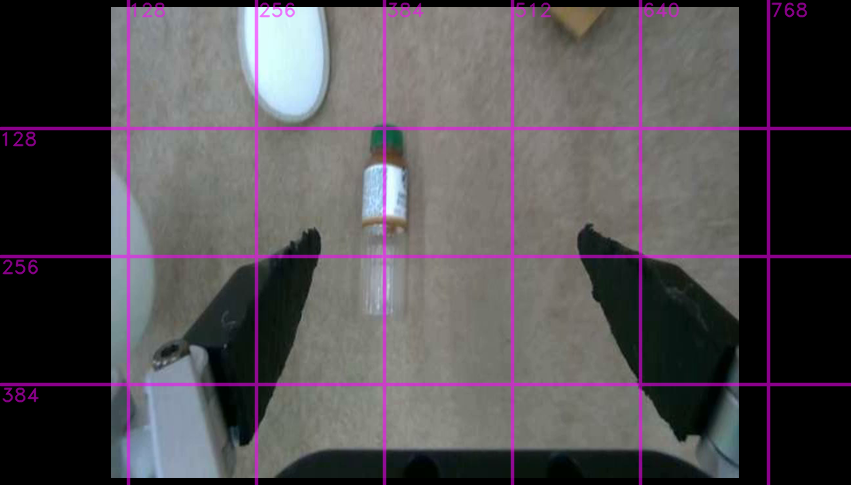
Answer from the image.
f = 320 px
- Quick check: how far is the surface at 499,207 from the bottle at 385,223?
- approx 13.6 cm
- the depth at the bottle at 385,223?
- Around 36.0 cm.
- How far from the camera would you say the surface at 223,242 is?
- I'd estimate 45.3 cm.
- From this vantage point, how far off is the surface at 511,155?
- About 38.4 cm from the camera.
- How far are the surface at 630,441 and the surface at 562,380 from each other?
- My estimate is 7.8 cm.
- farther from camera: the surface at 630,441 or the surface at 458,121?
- The surface at 458,121 is more distant.
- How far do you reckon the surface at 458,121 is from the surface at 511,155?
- It's about 7.4 cm.
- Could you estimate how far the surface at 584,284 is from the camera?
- The camera is 35.2 cm from the surface at 584,284.
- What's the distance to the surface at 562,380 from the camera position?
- Somewhere near 34.8 cm.
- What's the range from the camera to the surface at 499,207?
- The surface at 499,207 sits about 38.0 cm away.
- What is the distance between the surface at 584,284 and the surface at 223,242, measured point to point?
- They're about 48.1 cm apart.
